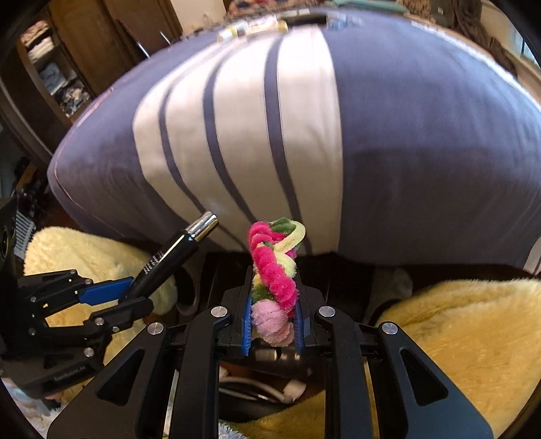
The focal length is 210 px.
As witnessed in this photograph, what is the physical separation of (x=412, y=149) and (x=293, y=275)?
12.3 centimetres

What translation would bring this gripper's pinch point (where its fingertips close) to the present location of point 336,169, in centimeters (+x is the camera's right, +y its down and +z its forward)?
(4.9, -7.7, 2.0)

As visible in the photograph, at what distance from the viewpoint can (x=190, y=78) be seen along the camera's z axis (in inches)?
6.54

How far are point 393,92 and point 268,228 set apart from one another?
134mm

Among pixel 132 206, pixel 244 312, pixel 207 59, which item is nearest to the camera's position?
pixel 244 312

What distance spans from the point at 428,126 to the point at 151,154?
0.251 meters

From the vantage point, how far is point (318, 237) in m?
0.256

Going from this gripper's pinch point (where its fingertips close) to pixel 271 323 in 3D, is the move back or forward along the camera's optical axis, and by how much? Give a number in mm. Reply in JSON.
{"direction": "back", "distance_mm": 44}

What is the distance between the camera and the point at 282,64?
13.2 centimetres

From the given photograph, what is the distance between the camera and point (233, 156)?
16.5 cm

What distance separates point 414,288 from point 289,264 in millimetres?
463

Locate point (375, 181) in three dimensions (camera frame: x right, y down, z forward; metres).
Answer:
(0.083, -0.032, 0.146)

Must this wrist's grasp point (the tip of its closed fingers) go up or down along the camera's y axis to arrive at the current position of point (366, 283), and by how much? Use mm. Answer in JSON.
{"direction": "down", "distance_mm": 113}

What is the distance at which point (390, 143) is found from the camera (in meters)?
0.123

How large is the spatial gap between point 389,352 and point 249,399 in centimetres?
36.2

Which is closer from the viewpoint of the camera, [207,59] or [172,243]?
[172,243]

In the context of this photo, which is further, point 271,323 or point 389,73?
point 389,73

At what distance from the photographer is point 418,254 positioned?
22.2cm

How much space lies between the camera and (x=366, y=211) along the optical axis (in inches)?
7.01

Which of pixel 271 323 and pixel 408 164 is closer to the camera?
pixel 271 323

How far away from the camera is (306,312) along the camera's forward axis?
3.18 inches

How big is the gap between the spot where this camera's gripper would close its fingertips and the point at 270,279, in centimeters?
3.8

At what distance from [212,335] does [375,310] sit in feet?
1.551

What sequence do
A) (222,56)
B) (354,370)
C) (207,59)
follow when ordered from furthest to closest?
(207,59) → (222,56) → (354,370)

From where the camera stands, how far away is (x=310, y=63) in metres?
0.126

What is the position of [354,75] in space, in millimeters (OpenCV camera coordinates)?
(62, -108, 116)

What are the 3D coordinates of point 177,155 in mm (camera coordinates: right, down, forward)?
(-87, -64, 177)
